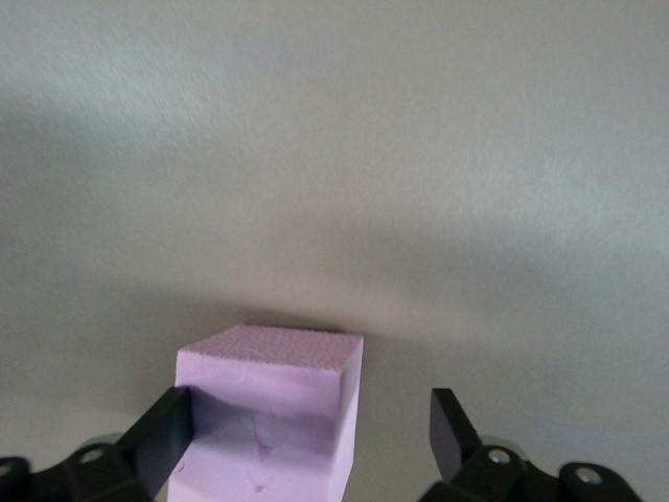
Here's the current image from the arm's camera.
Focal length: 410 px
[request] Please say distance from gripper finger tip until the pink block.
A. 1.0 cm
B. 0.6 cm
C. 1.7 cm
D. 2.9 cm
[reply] D.
